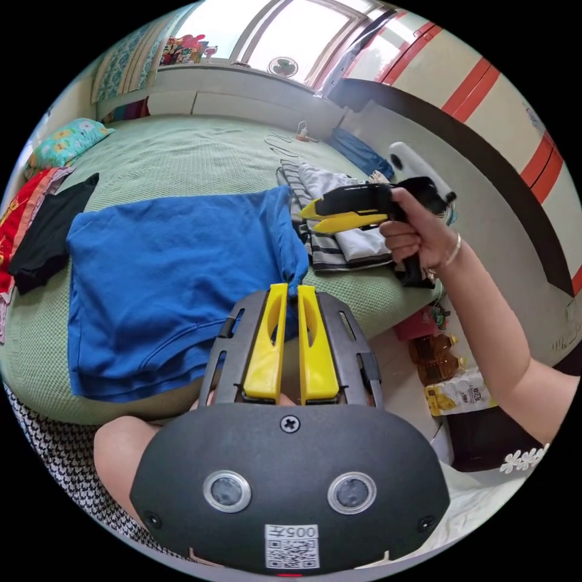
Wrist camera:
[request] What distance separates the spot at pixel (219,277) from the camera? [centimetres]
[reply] 28.2 cm
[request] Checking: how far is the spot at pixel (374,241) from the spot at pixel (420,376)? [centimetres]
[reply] 154.5 cm
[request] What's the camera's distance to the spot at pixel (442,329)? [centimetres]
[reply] 102.8 cm
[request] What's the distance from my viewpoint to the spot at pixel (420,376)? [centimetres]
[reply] 122.8 cm
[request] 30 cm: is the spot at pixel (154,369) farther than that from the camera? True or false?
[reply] False
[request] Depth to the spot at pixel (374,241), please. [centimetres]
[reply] 44.4 cm
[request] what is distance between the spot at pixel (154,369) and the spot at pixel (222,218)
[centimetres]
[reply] 33.9 cm
